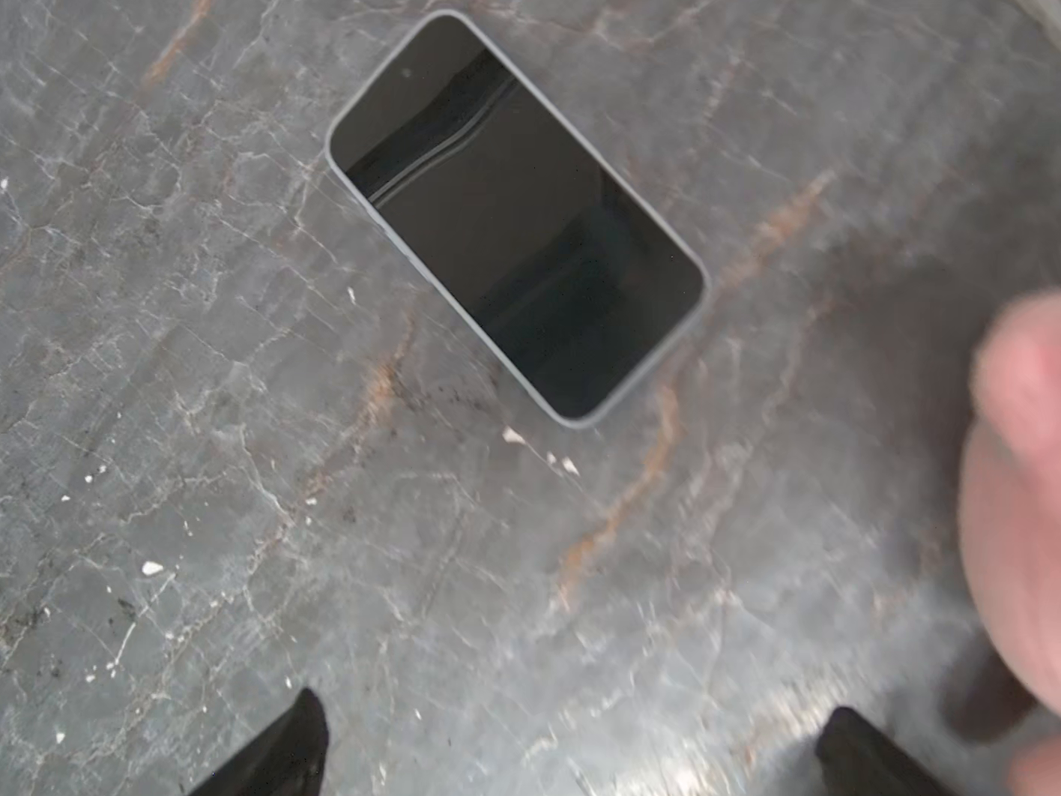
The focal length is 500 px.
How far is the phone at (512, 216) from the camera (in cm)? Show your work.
Actual size ≈ 7.5 cm
Endpoints: (438, 288), (588, 144)
Apparent size = √((588 − 438)² + (288 − 144)²) = 208 px
Distance = focal length × actual size / apparent size = 500 × 7.5 / 208 = 18.0 cm
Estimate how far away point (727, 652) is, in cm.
18.0
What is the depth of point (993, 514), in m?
0.135
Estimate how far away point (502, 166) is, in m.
0.188
